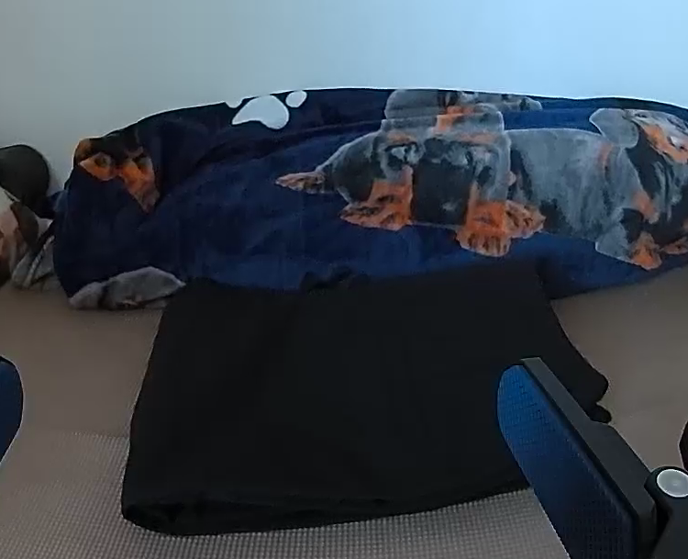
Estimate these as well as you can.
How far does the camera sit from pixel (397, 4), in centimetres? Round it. 54cm
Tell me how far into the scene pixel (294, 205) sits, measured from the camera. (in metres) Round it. 0.48m
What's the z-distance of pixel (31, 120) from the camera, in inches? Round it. 23in
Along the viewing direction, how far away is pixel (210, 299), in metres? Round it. 0.45m
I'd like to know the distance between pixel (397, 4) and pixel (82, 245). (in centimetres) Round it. 40cm
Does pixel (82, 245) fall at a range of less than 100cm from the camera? yes
